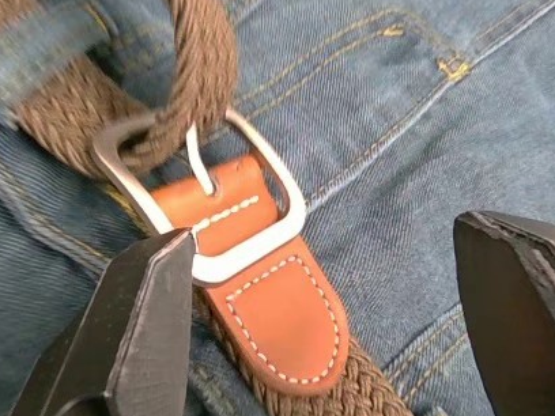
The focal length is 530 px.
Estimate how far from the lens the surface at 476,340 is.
9.3 centimetres.
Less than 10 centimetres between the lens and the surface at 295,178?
No.
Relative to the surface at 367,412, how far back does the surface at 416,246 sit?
4.4 centimetres.
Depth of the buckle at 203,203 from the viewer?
12.6 centimetres.
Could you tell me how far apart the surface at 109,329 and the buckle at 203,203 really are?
6.3 centimetres.
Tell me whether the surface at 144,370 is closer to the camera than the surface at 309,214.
Yes.
